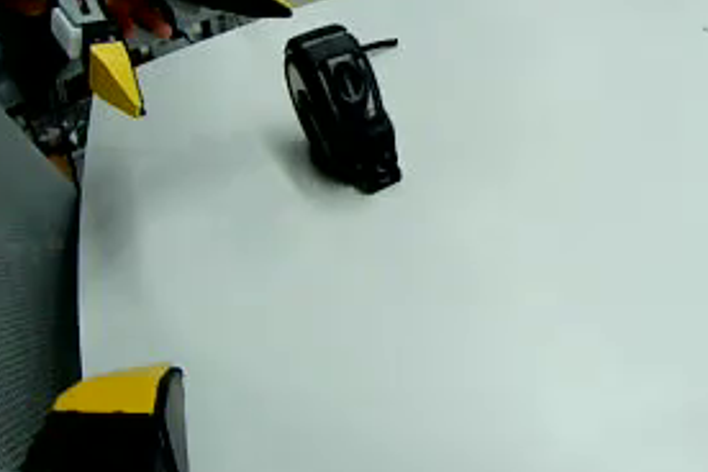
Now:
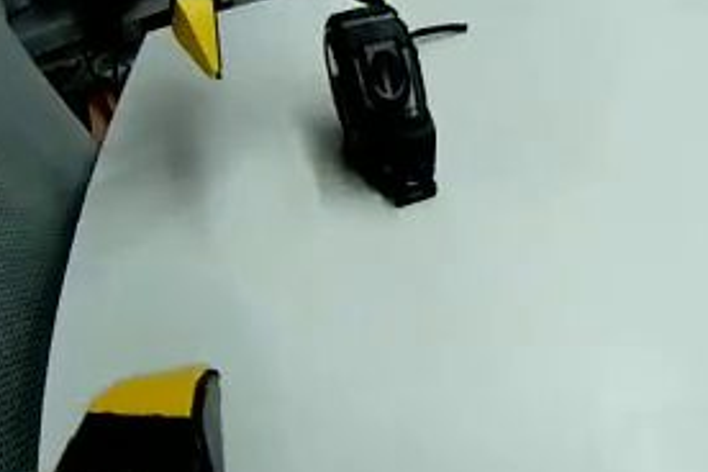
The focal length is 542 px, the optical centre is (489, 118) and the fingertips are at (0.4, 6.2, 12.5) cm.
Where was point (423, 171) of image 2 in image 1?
[388, 160]
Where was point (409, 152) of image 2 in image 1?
[374, 147]
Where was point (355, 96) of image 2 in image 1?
[322, 104]
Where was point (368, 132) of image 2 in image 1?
[335, 137]
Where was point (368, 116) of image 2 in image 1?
[335, 121]
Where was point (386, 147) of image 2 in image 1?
[354, 148]
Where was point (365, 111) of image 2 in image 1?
[332, 117]
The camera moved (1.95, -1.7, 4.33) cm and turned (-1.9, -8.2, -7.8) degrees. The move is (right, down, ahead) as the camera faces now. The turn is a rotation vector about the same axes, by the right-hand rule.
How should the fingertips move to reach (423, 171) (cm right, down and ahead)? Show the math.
Match in image 1: (388, 160)
Lens distortion: small
Corrected for the turn = (388, 160) rotated by (1.9, 8.2, 7.8) degrees = (463, 133)
Shift in x = 463 - 423 = 40 px
Pixels from centre = 463 - 489 = -26 px
Depth = (focal length · move right - pixels from centre · move ahead) / shift = (542 · 1.95 - (-26) · 4.33) / 40 = (1056.9 - (-112.58)) / 40 = 1169.48 / 40 = 29.2 cm
Right of the camera = (x - centre x) · depth / focal length = (423 - 489) · 29.2 / 542 = -3.6 cm
Down from the camera = (y - centre y) · depth / focal length = (171 - 118) · 29.2 / 542 = 2.9 cm
From the fingertips = (right, down, depth) - fingertips = (-3.6, 2.9, 29.2) - (0.4, 6.2, 12.5) = (-4.0, -3.3, 16.7) cm
Between the fingers? no
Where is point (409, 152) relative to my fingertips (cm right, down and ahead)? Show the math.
Match in image 1: (374, 147)
Lens distortion: small
Corrected for the turn = (374, 147) rotated by (1.9, 8.2, 7.8) degrees = (451, 118)
Shift in x = 451 - 409 = 42 px
Pixels from centre = 451 - 489 = -38 px
Depth = (focal length · move right - pixels from centre · move ahead) / shift = (542 · 1.95 - (-38) · 4.33) / 42 = (1056.9 - (-164.54)) / 42 = 1221.44 / 42 = 29.1 cm
Right of the camera = (x - centre x) · depth / focal length = (409 - 489) · 29.1 / 542 = -4.3 cm
Down from the camera = (y - centre y) · depth / focal length = (152 - 118) · 29.1 / 542 = 1.8 cm
From the fingertips = (right, down, depth) - fingertips = (-4.3, 1.8, 29.1) - (0.4, 6.2, 12.5) = (-4.7, -4.4, 16.6) cm
Between the fingers? no
